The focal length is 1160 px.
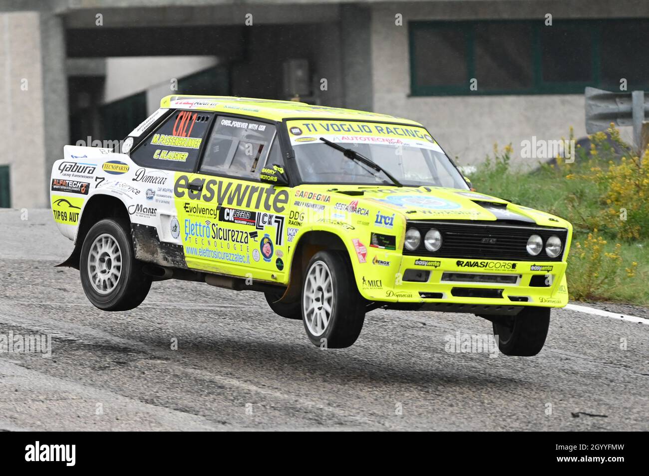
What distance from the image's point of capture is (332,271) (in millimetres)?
8125

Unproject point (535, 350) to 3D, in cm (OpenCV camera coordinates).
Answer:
(164, 88, 901)

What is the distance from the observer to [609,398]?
820 cm

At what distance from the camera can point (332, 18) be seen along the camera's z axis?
26547mm

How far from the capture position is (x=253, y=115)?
9.38m

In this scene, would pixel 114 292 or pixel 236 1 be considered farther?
pixel 236 1

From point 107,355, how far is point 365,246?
89.5 inches

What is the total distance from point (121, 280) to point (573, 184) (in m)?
10.4

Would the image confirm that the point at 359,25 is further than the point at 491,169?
Yes

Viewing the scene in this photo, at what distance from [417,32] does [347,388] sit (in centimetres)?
1935

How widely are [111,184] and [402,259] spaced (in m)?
3.27

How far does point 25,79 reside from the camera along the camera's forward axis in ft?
87.3

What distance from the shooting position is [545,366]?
9.35 metres

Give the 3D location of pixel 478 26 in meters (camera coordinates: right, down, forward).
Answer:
(3.49, -4.80, 26.31)

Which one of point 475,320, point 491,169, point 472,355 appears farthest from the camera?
point 491,169

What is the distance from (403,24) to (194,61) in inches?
500

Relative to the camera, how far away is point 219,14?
26.3 metres

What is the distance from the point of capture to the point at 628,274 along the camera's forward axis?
13320 millimetres

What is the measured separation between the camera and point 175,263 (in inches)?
375

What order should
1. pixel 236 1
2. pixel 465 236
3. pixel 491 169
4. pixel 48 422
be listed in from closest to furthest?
pixel 48 422 < pixel 465 236 < pixel 491 169 < pixel 236 1

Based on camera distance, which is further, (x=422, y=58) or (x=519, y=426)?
(x=422, y=58)

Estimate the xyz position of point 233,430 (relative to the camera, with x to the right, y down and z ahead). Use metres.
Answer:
(-0.54, 1.14, 6.85)

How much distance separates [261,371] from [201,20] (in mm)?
18950
